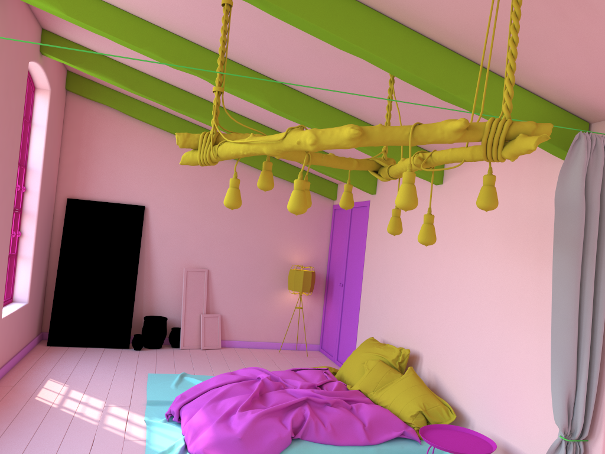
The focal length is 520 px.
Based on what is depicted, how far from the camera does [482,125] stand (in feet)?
7.57

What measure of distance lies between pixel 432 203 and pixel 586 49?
118 inches

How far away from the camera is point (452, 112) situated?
442 cm

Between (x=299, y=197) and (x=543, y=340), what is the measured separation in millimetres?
2544

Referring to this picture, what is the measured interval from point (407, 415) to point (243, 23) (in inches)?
147

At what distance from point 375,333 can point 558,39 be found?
15.6ft

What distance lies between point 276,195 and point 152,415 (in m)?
4.57

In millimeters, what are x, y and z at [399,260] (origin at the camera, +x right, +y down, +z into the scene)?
(1201, 347, 6514)

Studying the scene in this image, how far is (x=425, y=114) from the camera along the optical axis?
4664 mm

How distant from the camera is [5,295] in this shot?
6674 mm

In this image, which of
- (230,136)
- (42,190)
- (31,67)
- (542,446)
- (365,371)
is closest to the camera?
(230,136)

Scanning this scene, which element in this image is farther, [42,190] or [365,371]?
[42,190]

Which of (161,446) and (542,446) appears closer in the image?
(542,446)

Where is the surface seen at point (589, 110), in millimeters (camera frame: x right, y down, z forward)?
(1955, -836, 3571)

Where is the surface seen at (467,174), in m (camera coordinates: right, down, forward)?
(1.65, -0.59, 5.22)

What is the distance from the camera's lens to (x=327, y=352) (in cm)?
885

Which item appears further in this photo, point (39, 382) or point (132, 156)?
point (132, 156)

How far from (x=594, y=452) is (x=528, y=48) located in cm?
263

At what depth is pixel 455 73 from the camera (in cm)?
345

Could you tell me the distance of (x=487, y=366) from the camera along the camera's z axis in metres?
4.62

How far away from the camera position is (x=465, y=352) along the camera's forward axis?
4952mm

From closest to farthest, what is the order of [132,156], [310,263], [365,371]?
[365,371], [132,156], [310,263]

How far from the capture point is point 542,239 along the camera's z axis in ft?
13.5
